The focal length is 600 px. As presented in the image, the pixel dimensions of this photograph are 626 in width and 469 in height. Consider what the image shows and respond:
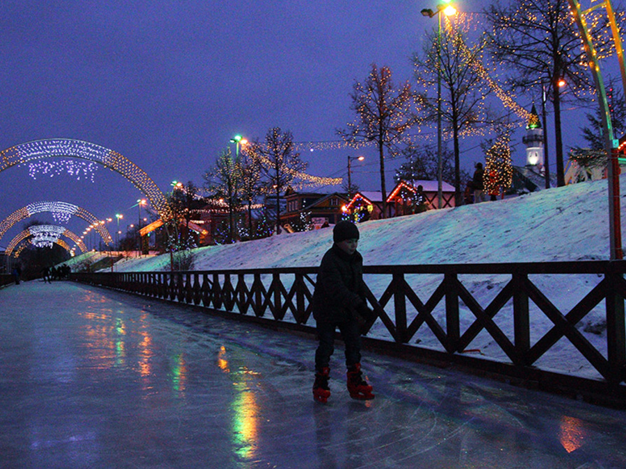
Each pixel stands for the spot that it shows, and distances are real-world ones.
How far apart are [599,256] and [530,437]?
757 cm

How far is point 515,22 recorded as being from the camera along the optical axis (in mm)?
25298

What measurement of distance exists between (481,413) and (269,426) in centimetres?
179

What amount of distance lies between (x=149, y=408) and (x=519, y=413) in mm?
3247

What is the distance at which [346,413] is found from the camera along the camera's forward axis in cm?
522

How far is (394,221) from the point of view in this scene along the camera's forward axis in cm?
2775

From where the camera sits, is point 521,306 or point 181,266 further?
point 181,266

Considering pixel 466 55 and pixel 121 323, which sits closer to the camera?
pixel 121 323

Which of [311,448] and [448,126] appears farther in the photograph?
[448,126]

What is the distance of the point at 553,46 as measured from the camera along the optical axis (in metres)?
25.2

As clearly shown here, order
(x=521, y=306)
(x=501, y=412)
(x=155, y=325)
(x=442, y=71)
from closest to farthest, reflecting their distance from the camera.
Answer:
(x=501, y=412), (x=521, y=306), (x=155, y=325), (x=442, y=71)

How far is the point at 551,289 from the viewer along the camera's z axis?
9411mm

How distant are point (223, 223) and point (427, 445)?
6390 cm

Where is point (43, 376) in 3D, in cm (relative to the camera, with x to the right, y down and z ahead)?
(-321, 170, 721)

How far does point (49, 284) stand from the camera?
56637mm

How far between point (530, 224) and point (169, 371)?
38.8ft

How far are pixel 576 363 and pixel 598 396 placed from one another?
149cm

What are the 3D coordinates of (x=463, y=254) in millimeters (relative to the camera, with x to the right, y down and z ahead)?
(4035, 541, 16135)

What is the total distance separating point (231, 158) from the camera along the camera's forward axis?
58827 millimetres

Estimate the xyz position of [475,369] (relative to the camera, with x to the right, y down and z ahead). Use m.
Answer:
(1.83, 1.53, 6.78)

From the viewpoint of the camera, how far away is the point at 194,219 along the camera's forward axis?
227 ft

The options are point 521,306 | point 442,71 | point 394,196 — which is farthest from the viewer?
point 394,196

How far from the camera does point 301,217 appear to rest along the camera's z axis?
65.3m
